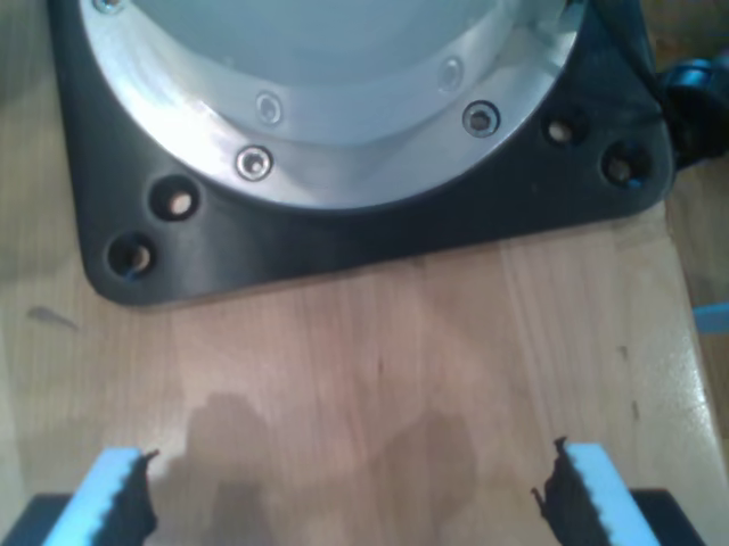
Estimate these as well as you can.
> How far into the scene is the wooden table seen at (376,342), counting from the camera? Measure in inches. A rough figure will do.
I'd say 7 in.
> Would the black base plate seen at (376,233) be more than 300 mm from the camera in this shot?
no
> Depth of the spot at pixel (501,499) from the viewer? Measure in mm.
It's about 168 mm away.
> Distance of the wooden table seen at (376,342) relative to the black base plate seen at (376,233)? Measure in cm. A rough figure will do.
Straight line: 3 cm.
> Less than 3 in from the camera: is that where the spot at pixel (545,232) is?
no
